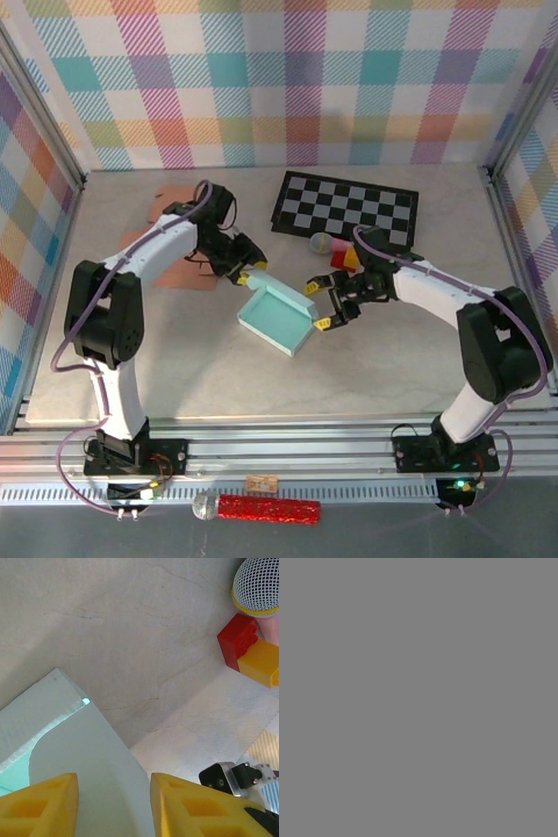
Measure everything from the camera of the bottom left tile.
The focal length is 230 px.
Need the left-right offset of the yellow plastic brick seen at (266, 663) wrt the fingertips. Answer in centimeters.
Roughly 15.7cm to the right for the yellow plastic brick seen at (266, 663).
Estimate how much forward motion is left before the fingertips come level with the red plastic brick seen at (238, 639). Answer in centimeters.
About 16.2cm, forward only.
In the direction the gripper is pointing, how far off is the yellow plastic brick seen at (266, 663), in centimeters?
About 15.4cm.
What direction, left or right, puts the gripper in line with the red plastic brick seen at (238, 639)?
My answer: right.
